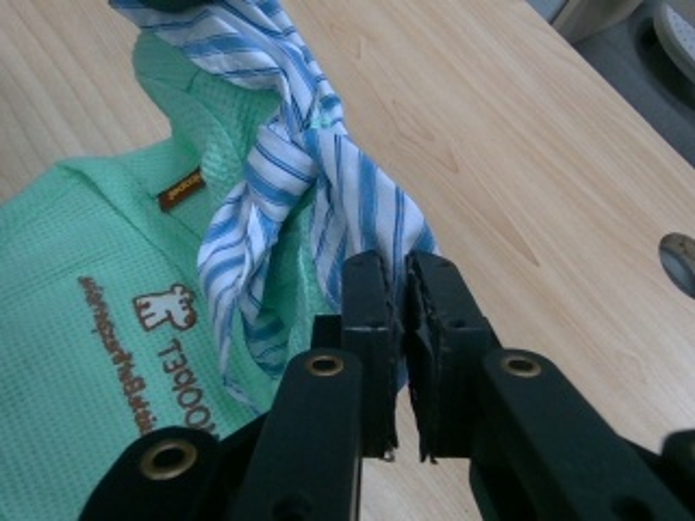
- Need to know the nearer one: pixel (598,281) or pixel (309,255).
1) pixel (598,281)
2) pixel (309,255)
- 2) pixel (309,255)
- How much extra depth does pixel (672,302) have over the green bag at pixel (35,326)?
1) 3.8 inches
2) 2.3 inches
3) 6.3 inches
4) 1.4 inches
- 1) 3.8 inches
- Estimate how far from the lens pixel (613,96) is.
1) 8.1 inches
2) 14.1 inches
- 2) 14.1 inches
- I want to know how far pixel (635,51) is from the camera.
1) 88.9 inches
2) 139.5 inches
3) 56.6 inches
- 3) 56.6 inches
